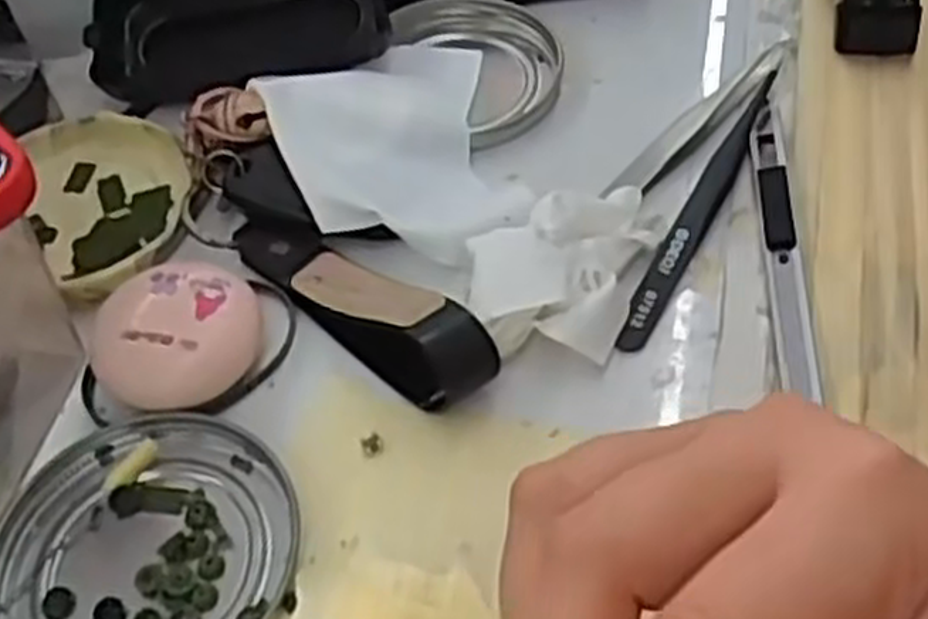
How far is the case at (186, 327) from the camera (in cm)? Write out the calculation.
Endpoints: (91, 336), (262, 336)
Actual size: about 5.1 cm
Apparent size = 262 - 91 = 171 px
Focal length: about 1110 px
Distance from the camera = focal length * actual size / apparent size = 1110 * 5.1 / 171 = 33.1 cm
